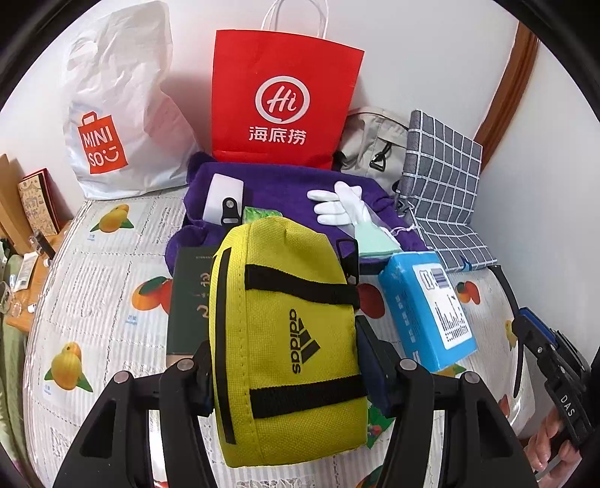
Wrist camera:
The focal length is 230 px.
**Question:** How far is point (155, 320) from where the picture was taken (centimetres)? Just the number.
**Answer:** 22.3

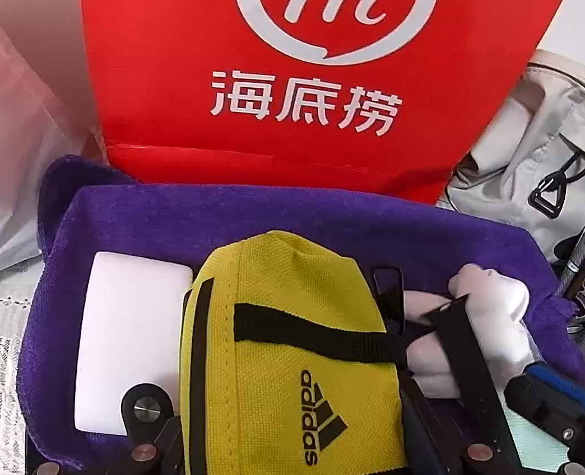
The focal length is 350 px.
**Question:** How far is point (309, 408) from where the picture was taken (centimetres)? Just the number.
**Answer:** 8.1

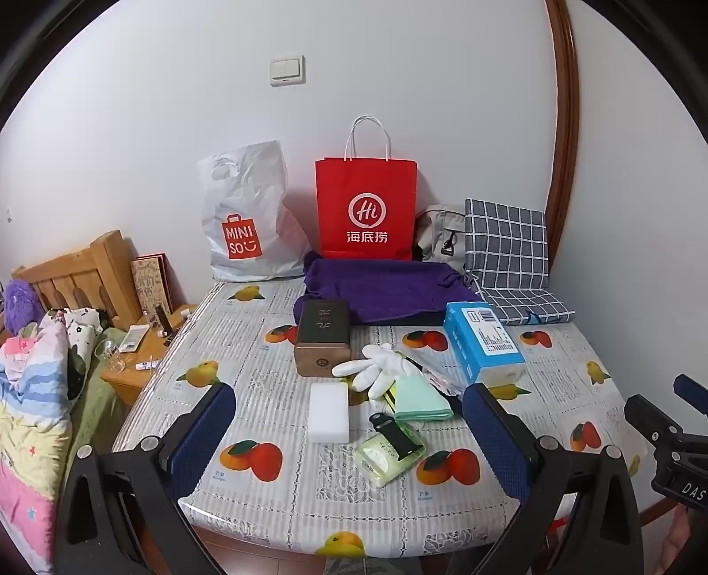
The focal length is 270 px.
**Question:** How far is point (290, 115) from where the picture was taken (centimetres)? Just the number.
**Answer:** 55.4

